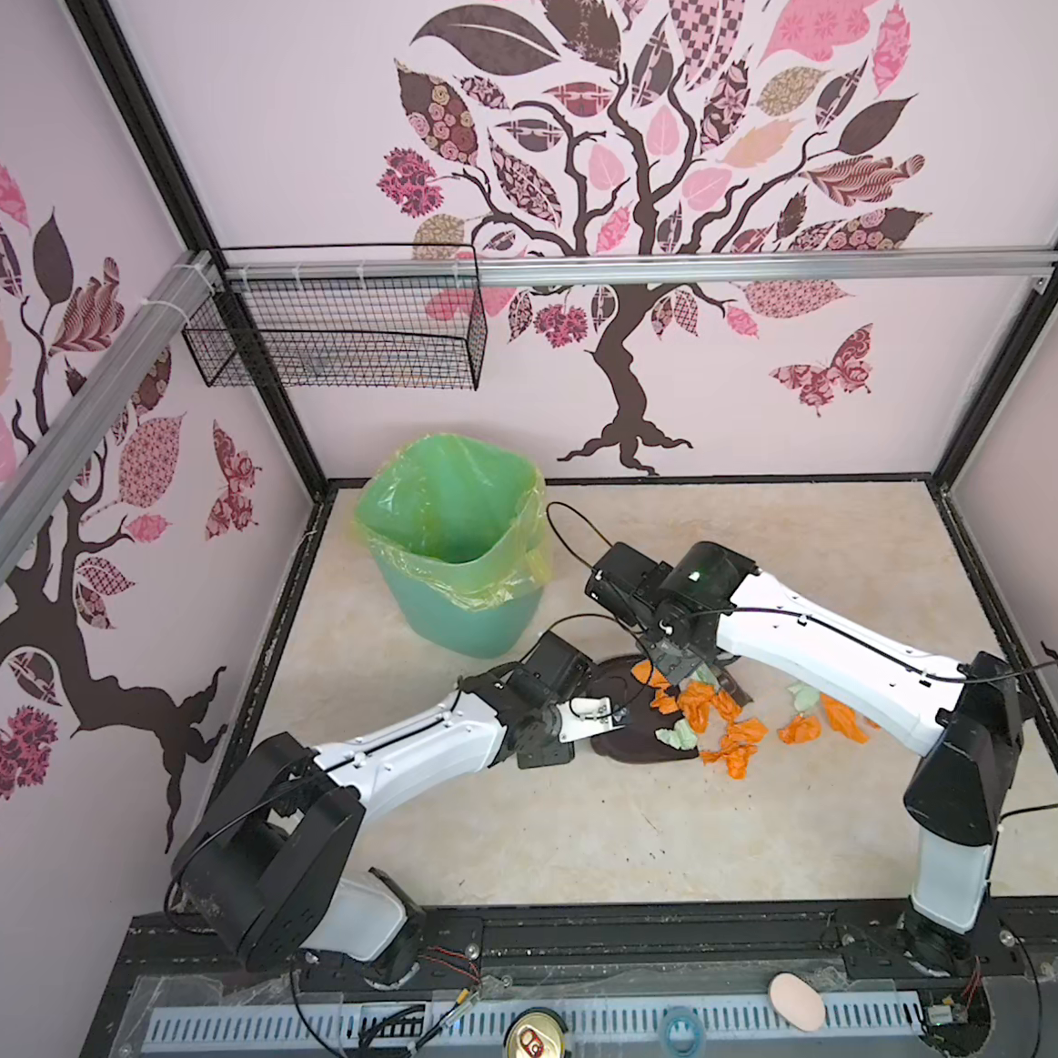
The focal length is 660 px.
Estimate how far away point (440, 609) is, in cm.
83.1
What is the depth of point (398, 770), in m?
0.502
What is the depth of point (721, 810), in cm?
86.2
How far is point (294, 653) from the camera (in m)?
1.010
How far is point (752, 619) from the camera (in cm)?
52.7
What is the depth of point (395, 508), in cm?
90.3
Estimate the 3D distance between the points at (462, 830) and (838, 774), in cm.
50.3
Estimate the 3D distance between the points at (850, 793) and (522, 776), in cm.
43.7
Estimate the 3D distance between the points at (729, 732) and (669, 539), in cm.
36.9
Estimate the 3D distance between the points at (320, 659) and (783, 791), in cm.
69.6
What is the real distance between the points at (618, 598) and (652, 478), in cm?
66.0
